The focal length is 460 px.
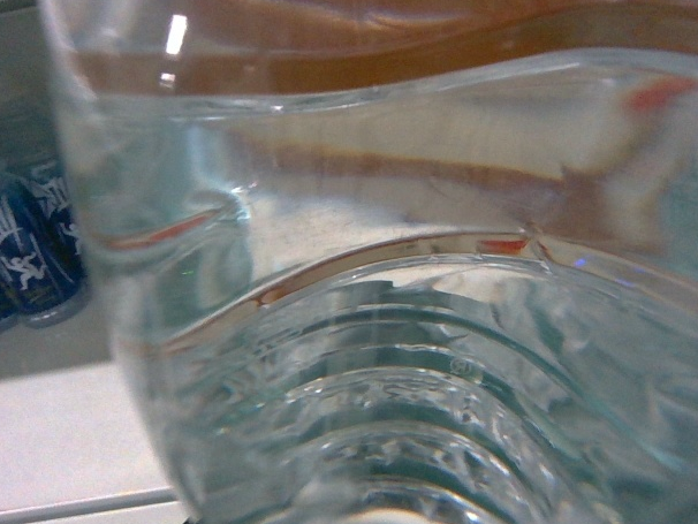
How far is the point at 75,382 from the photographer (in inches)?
15.75

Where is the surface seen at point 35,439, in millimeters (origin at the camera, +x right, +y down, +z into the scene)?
(-241, 136, 350)

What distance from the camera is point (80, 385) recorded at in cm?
39.8

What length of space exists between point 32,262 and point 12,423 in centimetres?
15.6

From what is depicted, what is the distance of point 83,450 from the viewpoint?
1.085 ft

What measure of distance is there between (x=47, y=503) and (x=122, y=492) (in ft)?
0.167

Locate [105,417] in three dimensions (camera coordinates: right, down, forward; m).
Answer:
(-0.191, 0.122, 0.357)

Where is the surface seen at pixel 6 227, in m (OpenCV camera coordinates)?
(-0.314, -0.032, 0.424)

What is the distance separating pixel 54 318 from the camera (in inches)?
18.70

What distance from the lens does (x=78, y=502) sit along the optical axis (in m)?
0.297

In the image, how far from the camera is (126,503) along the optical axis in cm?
29.2

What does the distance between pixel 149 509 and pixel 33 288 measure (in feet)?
0.920

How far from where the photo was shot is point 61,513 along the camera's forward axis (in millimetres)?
294

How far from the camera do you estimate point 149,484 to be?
11.70 inches

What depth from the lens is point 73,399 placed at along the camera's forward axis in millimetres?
383
